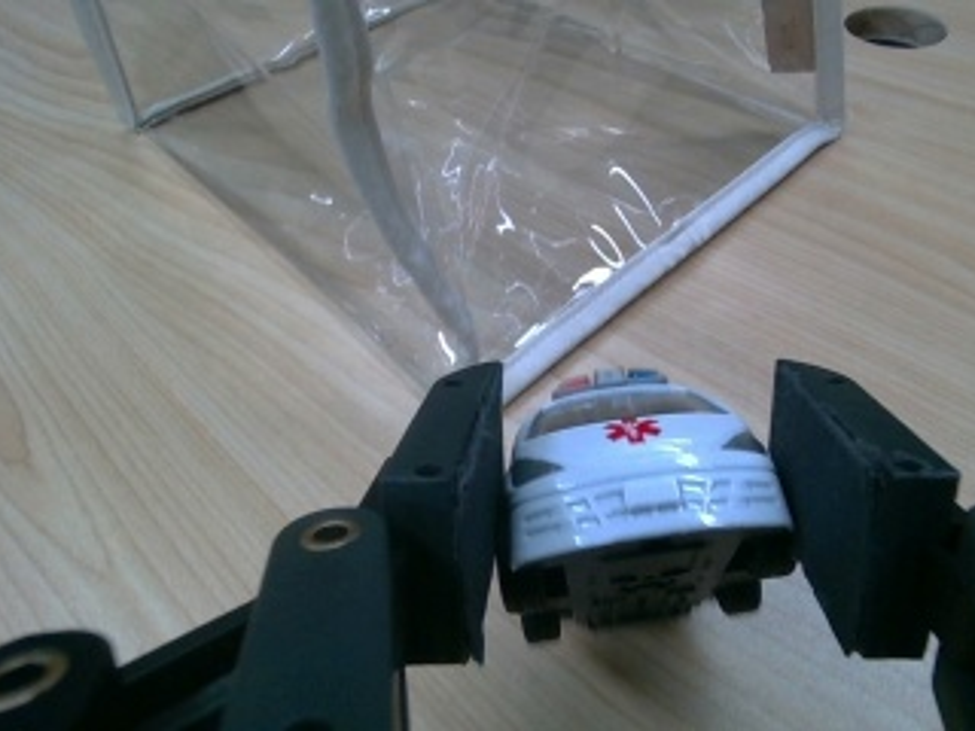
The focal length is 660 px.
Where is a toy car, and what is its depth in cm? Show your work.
Pixel: (650, 519)
Edge pixels: (509, 514), (775, 476)
Span in pixels = √((775 − 509)² + (514 − 476)²) = 269 px
Real span ≈ 3.6 cm
Depth = focal length × real span ÷ span in pixels = 660 × 3.6 ÷ 269 = 8.8 cm
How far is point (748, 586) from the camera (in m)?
0.094
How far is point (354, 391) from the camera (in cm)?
19.4
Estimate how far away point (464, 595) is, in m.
0.072
